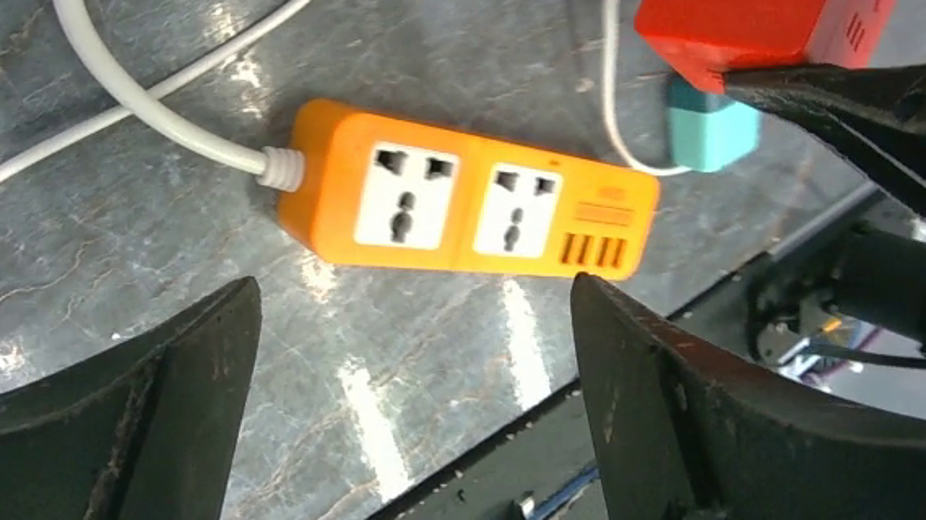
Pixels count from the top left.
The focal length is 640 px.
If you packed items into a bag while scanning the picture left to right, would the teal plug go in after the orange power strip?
yes

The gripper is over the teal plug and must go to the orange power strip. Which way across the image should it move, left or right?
left

